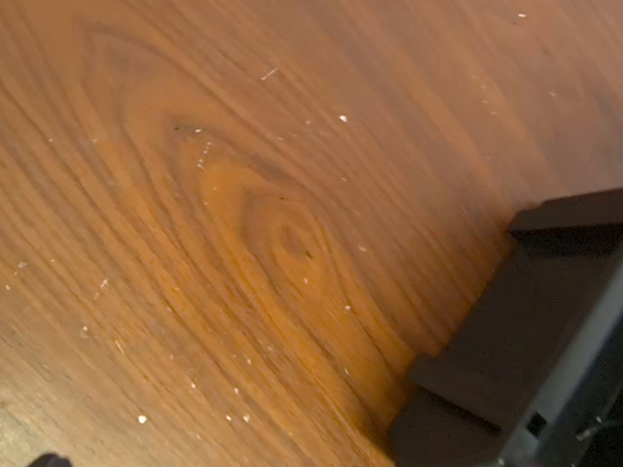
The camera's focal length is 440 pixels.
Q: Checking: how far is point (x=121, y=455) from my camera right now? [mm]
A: 187
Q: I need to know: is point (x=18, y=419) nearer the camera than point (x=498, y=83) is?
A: Yes
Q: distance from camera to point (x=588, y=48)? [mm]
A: 280
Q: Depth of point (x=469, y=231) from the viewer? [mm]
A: 245
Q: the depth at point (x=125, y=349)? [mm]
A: 189
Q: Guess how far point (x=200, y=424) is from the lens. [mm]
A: 198
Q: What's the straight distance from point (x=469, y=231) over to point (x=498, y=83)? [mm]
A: 82
